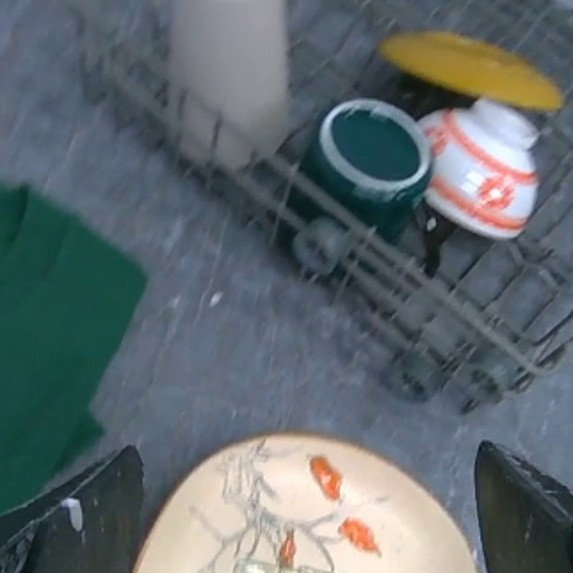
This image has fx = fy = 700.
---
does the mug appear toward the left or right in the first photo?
Right.
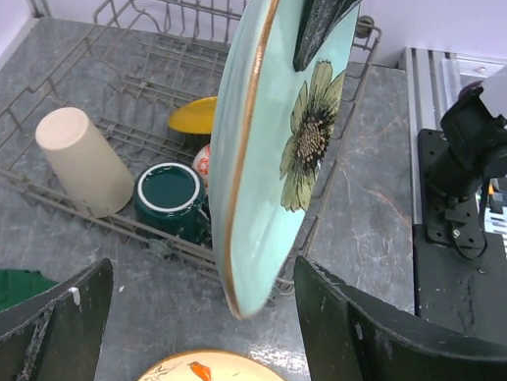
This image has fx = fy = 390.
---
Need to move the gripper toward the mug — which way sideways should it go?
Left.
